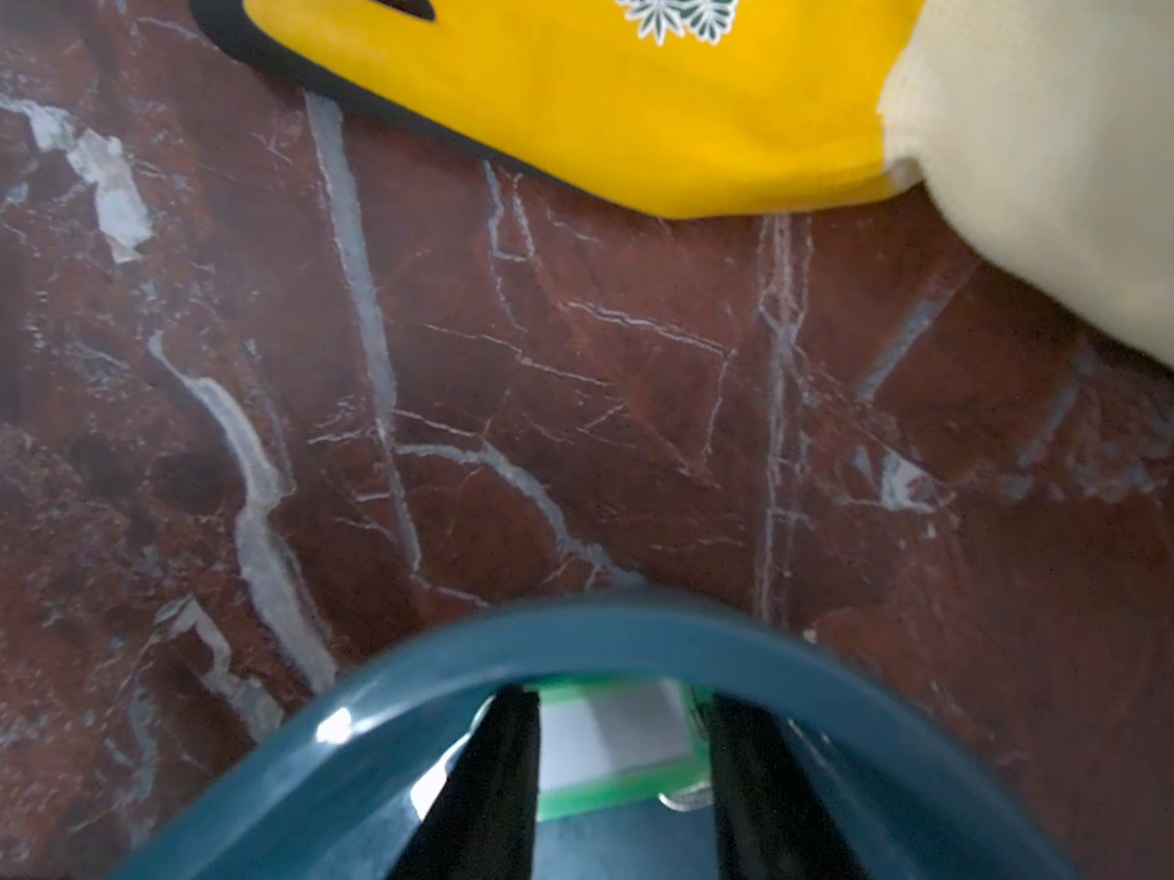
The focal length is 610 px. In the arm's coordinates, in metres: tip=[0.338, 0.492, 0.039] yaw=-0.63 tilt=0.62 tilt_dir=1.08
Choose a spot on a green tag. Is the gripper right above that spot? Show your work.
Green tag: at (618, 741)
Going straight down, the gripper lands at: (638, 659)
Offset right in the image ~ -0.003 m
Offset up in the image ~ -0.012 m
Image right, in the arm's axes = (cos(yaw), sin(yaw)) = (cos(-0.63), sin(-0.63)) = (0.808, -0.589)
Image up, in the arm's axes = (-sin(yaw), cos(yaw)) = (0.589, 0.808)
Move = offset right * image right + offset up * image up = -0.003 * (0.808, -0.589) + (-0.012) * (0.589, 0.808) = (-0.009, -0.008) m
Target = tip + move = (0.338, 0.492) + (-0.009, -0.008) = (0.329, 0.484) m
Length of the move = sqrt((-0.009)**2 + (-0.008)**2) = 0.012 m
Lined up (within 0.02 m)? 0.012 < 0.02, so yes
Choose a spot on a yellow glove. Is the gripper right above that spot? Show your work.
Yellow glove: at (618, 30)
Going straight down, the gripper lands at: (638, 659)
Offset right in the image ~ -0.003 m
Offset up in the image ~ 0.109 m
Image right, in the arm's axes = (cos(yaw), sin(yaw)) = (cos(-0.63), sin(-0.63)) = (0.808, -0.589)
Image up, in the arm's axes = (-sin(yaw), cos(yaw)) = (0.589, 0.808)
Move = offset right * image right + offset up * image up = -0.003 * (0.808, -0.589) + 0.109 * (0.589, 0.808) = (0.062, 0.090) m
Target = tip + move = (0.338, 0.492) + (0.062, 0.090) = (0.400, 0.582) m
Length of the move = sqrt(0.062**2 + 0.090**2) = 0.109 m
Lined up (within 0.02 m)? 0.109 >= 0.02, so no
